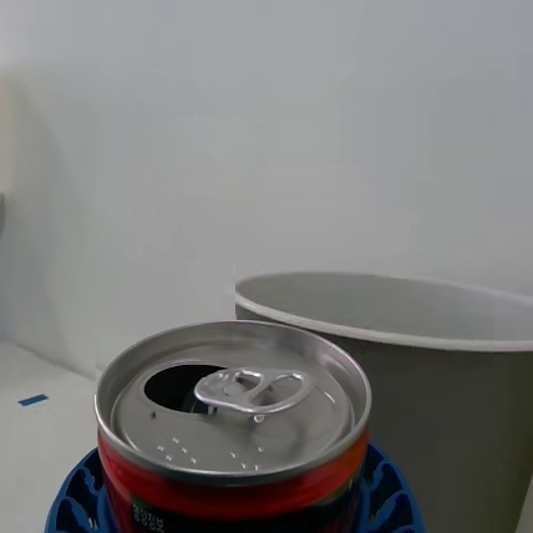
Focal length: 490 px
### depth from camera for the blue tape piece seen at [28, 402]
629 millimeters.

